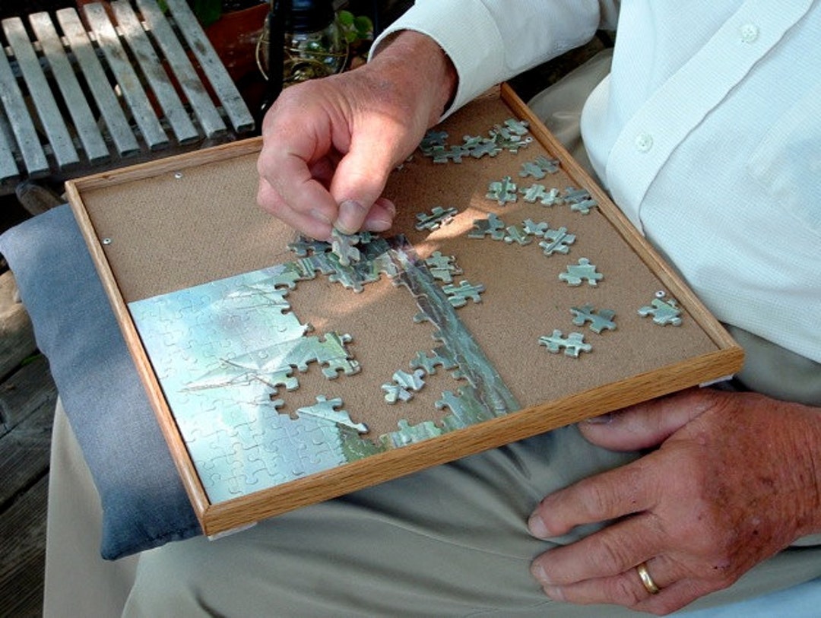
<question>Give the depth of the wooden puzzle board at <381, 328> relative to the camera. A rough figure will do.</question>
<answer>37 inches</answer>
<question>From the loose jigsaw puzzle piece at <565, 343>, how far is the white painted wood slat at <70, 89>? A rough figure will do.</question>
<answer>27 inches</answer>
<question>How big is the wooden puzzle board at <381, 328> along its longest side? A rough figure will do.</question>
<answer>15 inches</answer>
